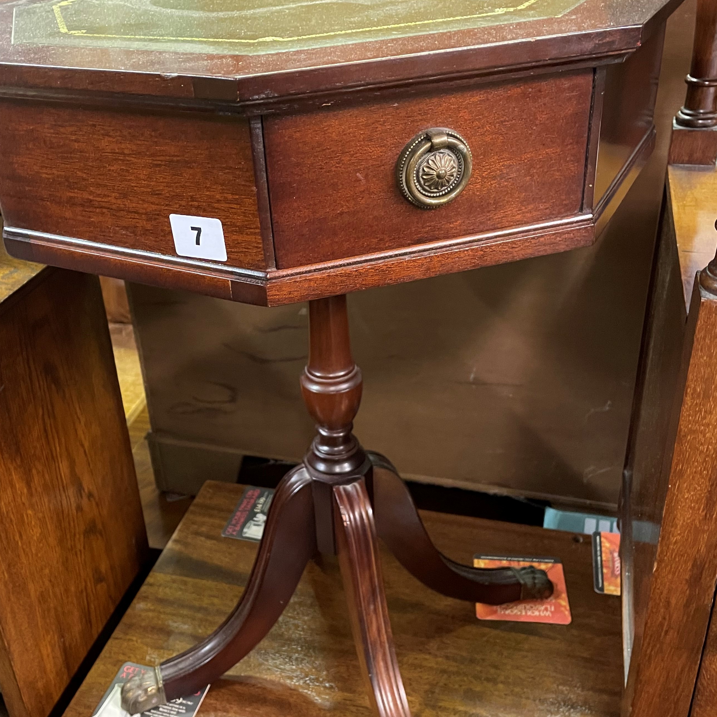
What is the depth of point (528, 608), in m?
1.084
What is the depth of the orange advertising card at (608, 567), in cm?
114.7
